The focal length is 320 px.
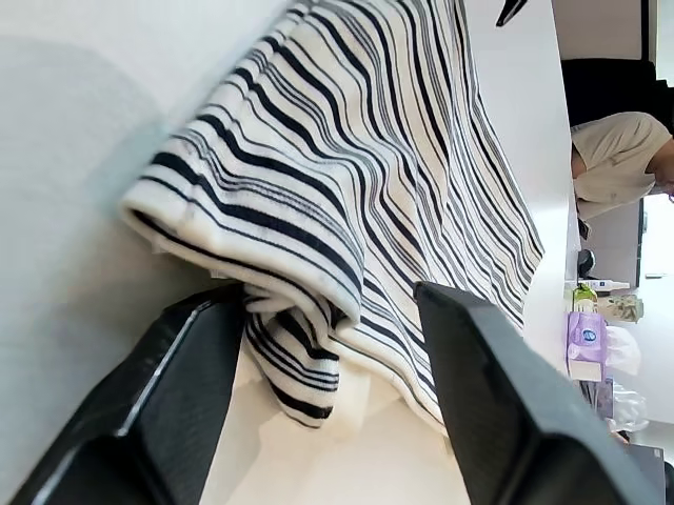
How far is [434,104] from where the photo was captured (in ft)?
0.551

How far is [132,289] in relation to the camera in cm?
7.5

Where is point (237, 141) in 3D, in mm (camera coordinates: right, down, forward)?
(-25, -34, 83)

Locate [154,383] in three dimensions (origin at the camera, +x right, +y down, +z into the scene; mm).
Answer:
(-31, 19, 55)

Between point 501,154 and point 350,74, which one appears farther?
point 501,154

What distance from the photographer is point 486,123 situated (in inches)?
9.72

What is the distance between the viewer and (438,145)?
17.5 centimetres

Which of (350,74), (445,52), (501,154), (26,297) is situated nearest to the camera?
(26,297)

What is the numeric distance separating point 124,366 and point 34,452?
3.2cm

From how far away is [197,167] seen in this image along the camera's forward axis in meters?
0.072

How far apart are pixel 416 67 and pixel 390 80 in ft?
0.089

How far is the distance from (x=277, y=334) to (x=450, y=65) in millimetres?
180

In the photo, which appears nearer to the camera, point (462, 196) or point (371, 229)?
point (371, 229)

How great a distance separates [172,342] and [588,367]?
86.3cm

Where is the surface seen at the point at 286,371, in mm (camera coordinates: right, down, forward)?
(-14, 30, 96)

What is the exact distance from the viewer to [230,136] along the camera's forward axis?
82 mm

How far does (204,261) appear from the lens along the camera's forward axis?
73 mm

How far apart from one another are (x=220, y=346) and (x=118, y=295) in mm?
26

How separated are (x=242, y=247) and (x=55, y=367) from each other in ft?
0.151

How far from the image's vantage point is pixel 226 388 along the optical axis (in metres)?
0.080

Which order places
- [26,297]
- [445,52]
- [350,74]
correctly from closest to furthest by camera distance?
[26,297], [350,74], [445,52]

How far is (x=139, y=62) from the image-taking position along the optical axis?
7.6 centimetres

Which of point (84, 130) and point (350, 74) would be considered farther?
point (350, 74)
